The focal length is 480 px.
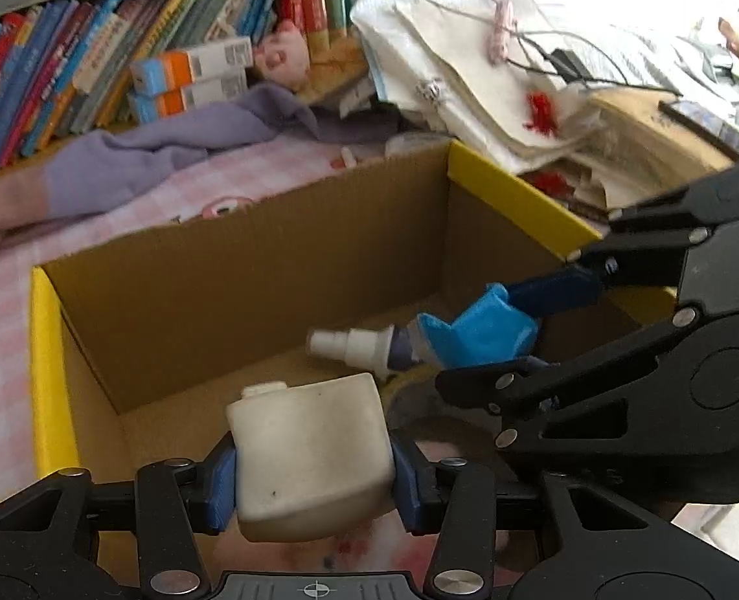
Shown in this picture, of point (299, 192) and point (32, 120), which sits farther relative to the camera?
point (32, 120)

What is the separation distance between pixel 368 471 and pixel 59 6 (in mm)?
599

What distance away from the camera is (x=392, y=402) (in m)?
0.231

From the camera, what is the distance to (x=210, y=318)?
0.828 feet

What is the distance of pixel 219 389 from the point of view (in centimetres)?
27.6

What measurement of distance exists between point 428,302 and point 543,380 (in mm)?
202

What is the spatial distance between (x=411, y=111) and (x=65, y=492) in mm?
488

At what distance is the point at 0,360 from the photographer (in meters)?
0.286

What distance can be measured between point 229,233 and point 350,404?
0.129 meters

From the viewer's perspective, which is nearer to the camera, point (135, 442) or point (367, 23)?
point (135, 442)

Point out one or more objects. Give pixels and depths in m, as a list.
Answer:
- small cap (335, 345): 0.276 m

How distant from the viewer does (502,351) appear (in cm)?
18.7

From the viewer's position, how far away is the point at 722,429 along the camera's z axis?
0.077 m

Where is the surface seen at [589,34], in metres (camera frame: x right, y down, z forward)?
(0.591, -0.695, 1.038)

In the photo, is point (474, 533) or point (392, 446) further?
point (392, 446)

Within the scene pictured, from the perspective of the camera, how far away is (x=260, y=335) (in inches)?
10.97

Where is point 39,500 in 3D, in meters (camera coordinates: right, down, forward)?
(-0.063, 0.039, 0.072)

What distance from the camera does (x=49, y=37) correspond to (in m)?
0.416
